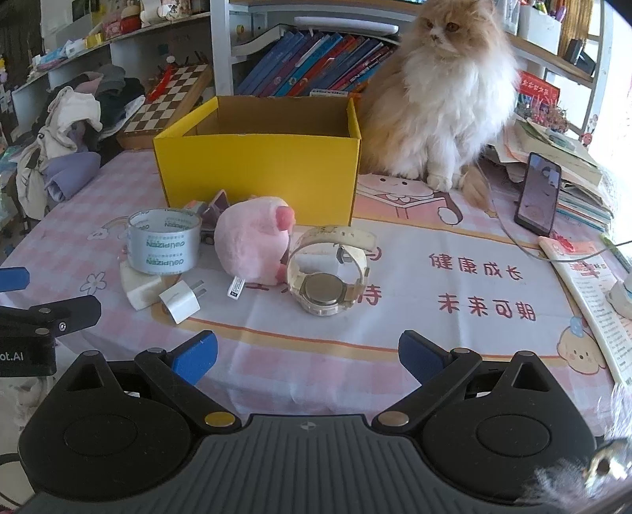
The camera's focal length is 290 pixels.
Judging by depth only, is the surface at x=56, y=193 nearer to the viewer than the surface at x=348, y=342?
No.
Check whether the distance from the camera to the surface at x=113, y=150 is below 100 cm.
Yes.
How far away does the surface at x=301, y=196 sit from the point where this was shot?
Around 33.0 cm.
What is the true 3D distance from the surface at x=532, y=234 to the surface at x=113, y=150?
Around 86.0 cm.
